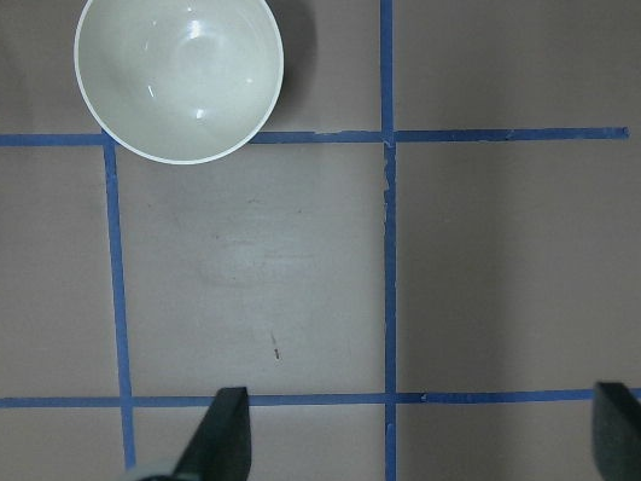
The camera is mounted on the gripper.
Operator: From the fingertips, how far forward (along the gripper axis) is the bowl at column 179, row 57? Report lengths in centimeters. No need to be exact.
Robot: 33 cm
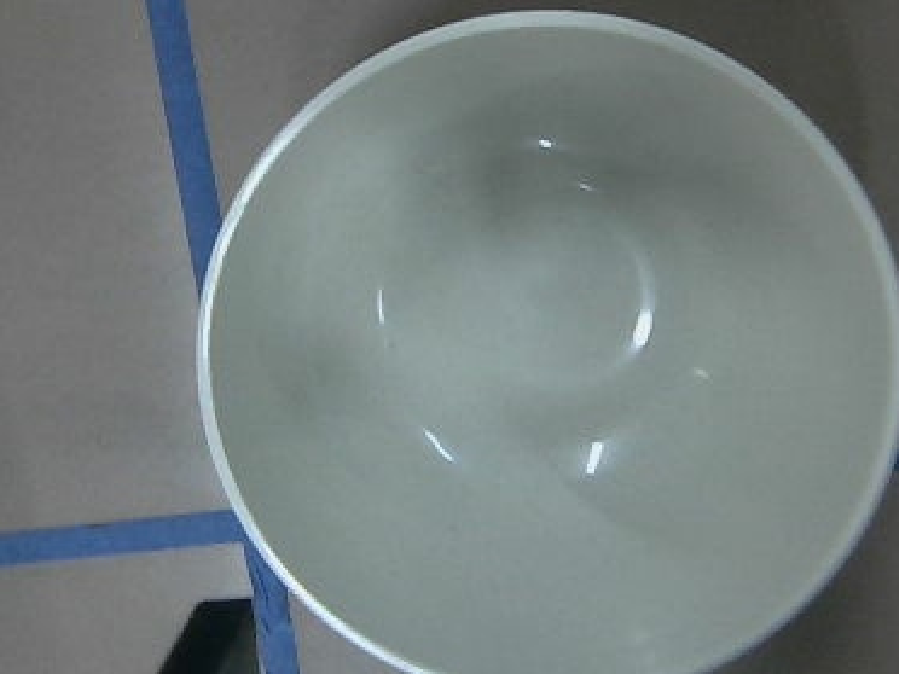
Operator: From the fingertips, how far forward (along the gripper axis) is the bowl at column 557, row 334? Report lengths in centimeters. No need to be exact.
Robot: 15 cm
